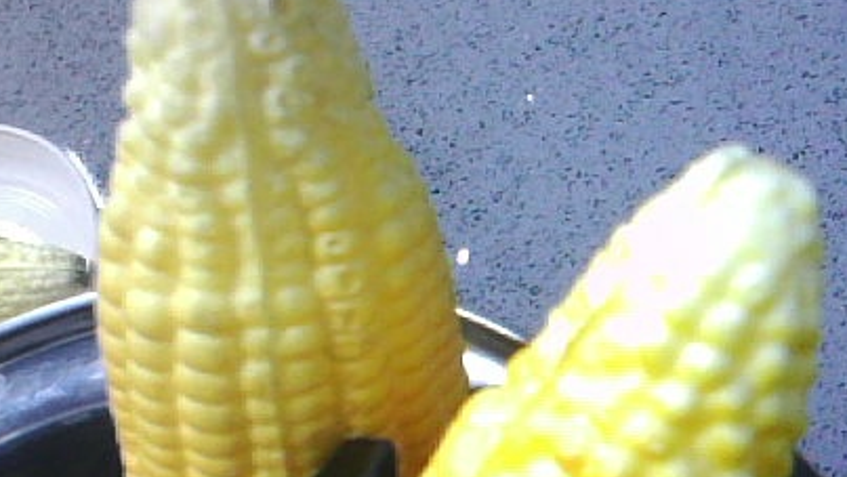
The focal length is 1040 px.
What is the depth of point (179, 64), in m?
0.10
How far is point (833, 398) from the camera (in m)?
0.29
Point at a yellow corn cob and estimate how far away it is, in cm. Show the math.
Location: (280, 322)
Edges: (100, 266), (430, 204)
Span in the image = √((430 - 100)² + (266 - 204)²) = 336 px
True span ≈ 3.4 cm
Distance from the camera = focal length × true span / span in the image = 1040 × 3.4 / 336 = 10.5 cm
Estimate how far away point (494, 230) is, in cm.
35.2
